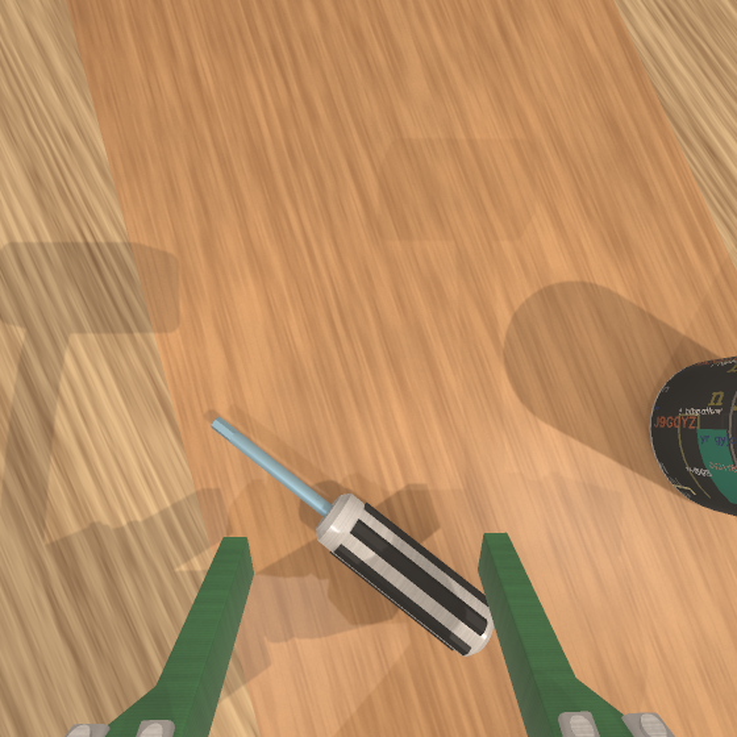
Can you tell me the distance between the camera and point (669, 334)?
181 millimetres

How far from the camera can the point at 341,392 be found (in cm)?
17.4

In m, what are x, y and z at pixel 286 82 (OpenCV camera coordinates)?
(-0.041, -0.141, 0.192)

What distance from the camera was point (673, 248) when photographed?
18.7 centimetres

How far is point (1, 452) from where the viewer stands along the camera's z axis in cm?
16.7

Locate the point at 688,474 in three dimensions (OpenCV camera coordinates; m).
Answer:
(0.127, 0.042, 0.155)

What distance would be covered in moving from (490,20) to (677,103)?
104 millimetres

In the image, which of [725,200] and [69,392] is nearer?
[69,392]

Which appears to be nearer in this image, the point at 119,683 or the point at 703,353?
the point at 119,683

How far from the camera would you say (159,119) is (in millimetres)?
188

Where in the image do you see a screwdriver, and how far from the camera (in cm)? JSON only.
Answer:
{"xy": [387, 558], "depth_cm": 14.3}

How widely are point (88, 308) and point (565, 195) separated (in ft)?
0.751

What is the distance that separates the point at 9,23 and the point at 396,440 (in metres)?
0.278

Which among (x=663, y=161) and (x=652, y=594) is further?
(x=663, y=161)

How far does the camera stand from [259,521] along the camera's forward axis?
16.6 centimetres

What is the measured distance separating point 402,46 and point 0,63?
19.7 centimetres

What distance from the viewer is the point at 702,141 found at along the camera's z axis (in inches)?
7.67

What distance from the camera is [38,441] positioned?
0.550ft
